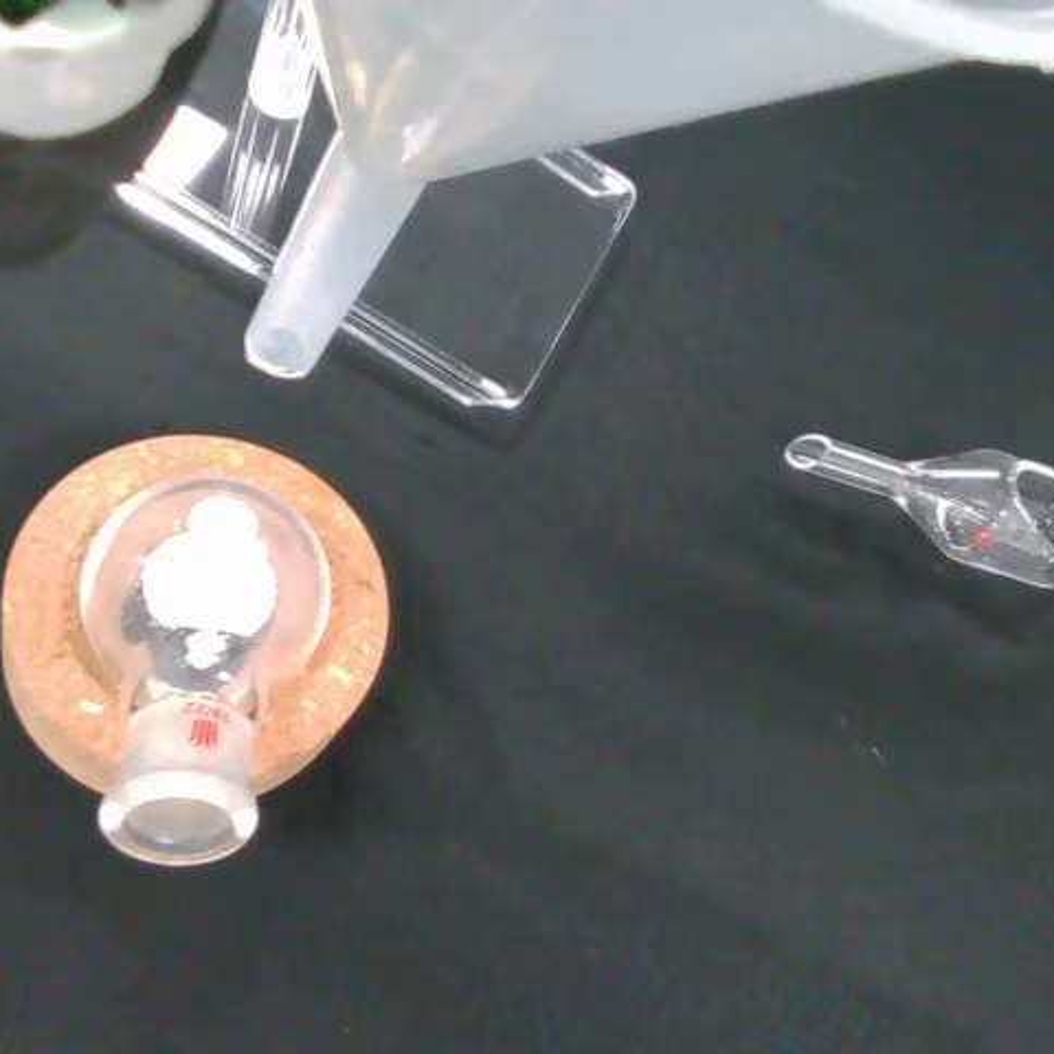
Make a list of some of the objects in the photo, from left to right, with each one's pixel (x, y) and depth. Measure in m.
- clear glass tube: [203, 596]; 0.261 m
- clear glass tube: [279, 91]; 0.361 m

